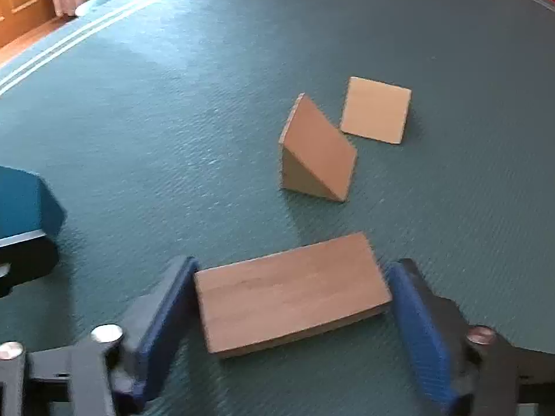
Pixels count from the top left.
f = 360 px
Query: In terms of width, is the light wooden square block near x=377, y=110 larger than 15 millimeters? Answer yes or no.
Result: Yes.
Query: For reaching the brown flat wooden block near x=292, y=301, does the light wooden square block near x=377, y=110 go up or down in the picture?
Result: down
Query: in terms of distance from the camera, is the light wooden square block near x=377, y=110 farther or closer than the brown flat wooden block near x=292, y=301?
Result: farther
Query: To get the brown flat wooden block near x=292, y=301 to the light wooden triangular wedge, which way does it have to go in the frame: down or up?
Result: up
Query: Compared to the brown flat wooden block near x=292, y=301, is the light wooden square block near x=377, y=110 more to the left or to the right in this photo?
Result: right
